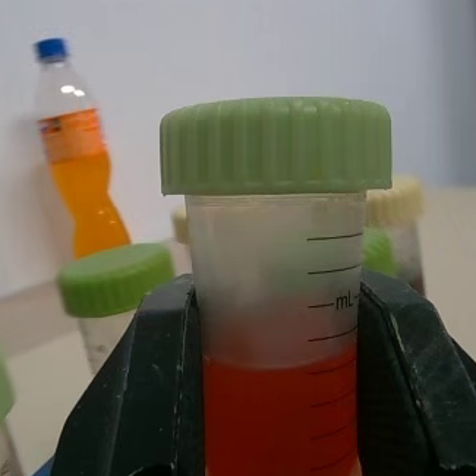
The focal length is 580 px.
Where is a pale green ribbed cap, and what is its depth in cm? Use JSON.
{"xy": [251, 145], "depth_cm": 7.3}
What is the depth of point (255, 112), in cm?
7.2
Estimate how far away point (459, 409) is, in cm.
6.2
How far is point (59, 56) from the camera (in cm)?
56.5
